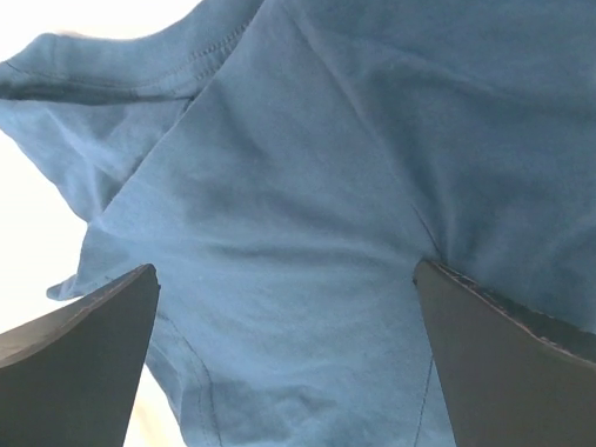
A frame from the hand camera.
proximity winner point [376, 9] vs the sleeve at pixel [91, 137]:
point [376, 9]
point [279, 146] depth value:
0.149m
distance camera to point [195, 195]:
0.167m
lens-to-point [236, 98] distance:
0.150m
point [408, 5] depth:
0.118m
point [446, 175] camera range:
0.129m
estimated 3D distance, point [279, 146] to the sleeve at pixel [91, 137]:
0.089m
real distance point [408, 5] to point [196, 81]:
0.078m
